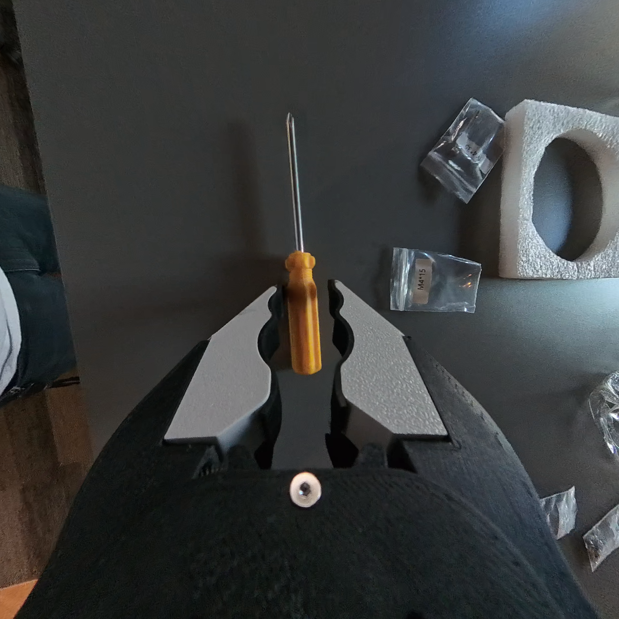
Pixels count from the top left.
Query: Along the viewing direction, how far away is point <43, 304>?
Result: 32.9 cm
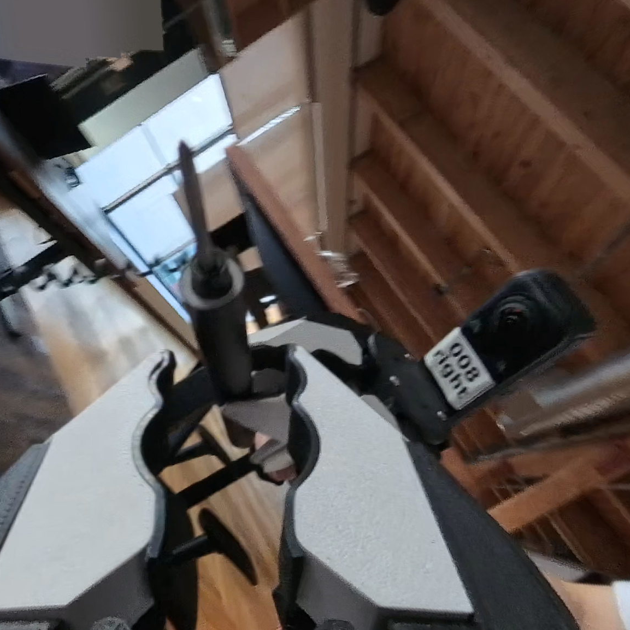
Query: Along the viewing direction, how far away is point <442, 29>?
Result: 401.5 cm
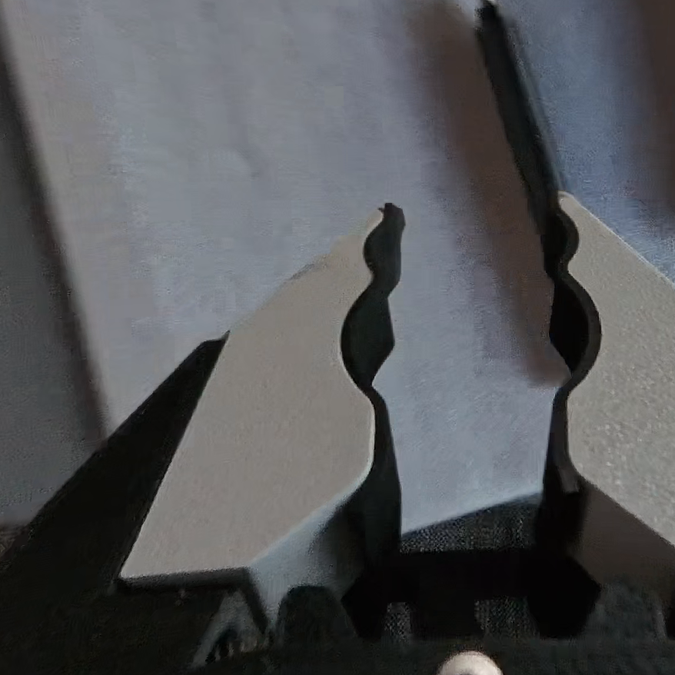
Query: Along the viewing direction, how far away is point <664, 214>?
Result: 23.2 cm
